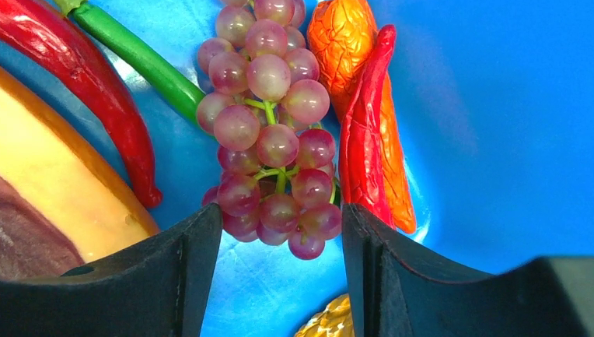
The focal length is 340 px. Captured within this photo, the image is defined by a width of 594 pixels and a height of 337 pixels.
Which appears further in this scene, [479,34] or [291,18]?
[291,18]

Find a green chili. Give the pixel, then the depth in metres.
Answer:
[136,54], 0.141 metres

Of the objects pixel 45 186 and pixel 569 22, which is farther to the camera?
pixel 45 186

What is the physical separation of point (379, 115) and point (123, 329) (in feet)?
0.447

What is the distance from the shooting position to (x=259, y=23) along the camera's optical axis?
5.49 inches

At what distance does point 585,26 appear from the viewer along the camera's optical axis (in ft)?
0.335

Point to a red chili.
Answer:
(87, 82)

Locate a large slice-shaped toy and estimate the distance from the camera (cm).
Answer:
(40, 183), 12.7 cm

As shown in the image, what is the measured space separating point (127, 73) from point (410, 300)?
15.0cm

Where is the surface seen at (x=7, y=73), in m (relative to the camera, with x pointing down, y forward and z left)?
(-0.035, 0.124, 0.107)

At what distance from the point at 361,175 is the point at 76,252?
12.8 cm

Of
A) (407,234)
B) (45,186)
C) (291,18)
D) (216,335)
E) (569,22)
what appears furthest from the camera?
(407,234)

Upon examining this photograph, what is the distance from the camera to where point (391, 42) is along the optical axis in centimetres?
15.3

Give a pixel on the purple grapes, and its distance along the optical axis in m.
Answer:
(269, 121), 0.140 m

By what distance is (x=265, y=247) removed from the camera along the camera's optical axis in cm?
19.6

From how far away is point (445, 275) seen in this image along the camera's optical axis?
0.215ft

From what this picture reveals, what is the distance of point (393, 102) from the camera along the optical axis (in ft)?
0.644

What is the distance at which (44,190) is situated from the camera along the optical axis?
12.8 cm

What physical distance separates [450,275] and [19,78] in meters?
0.173

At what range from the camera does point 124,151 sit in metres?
0.145

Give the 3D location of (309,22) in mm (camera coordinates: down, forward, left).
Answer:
(-76, 177, -6)
